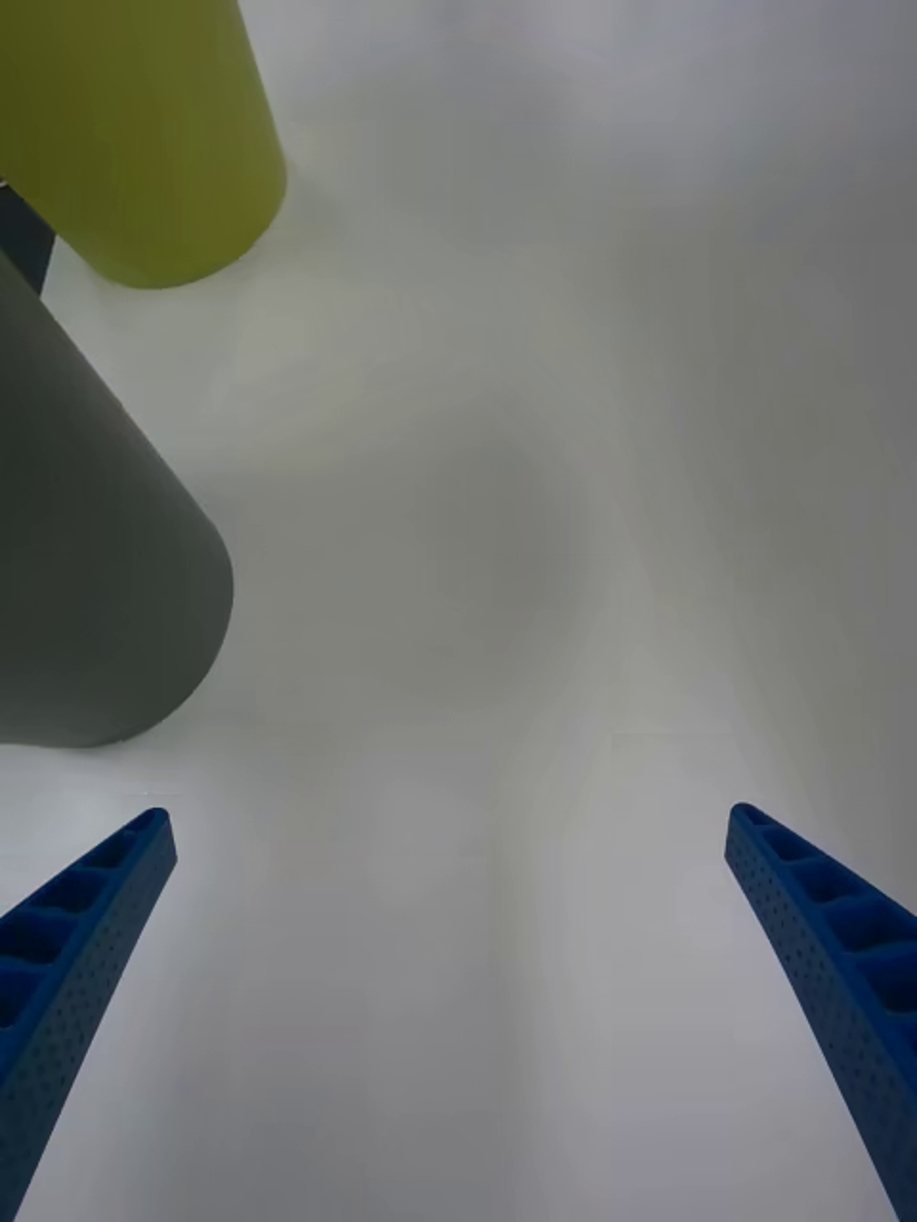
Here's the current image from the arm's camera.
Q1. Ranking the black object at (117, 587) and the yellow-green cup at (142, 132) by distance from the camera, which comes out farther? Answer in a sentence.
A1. Out of the black object at (117, 587) and the yellow-green cup at (142, 132), the one further from the camera is the yellow-green cup.

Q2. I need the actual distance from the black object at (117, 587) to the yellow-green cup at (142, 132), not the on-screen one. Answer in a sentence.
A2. The black object at (117, 587) and the yellow-green cup at (142, 132) sit about 271 mm from each other.

